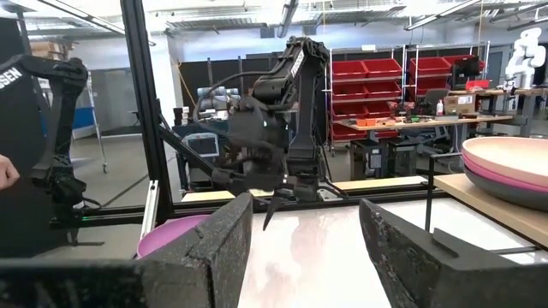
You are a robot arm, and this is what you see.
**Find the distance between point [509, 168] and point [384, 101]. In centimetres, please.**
approximately 375.8 centimetres

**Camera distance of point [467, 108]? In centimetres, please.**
approximately 310.1 centimetres

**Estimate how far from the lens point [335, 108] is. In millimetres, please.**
approximately 3753 millimetres

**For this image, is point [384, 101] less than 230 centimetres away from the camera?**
no

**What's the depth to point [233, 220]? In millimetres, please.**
approximately 81 millimetres

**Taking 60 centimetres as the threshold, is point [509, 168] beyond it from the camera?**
no

